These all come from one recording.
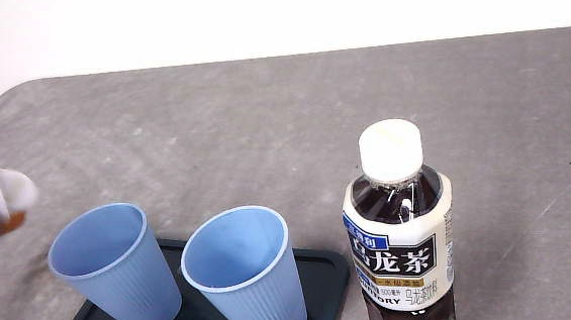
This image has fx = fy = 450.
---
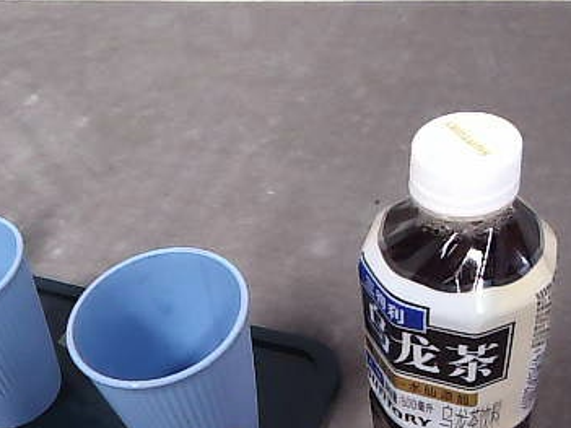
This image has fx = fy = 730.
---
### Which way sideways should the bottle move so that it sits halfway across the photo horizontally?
left

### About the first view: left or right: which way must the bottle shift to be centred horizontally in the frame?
left

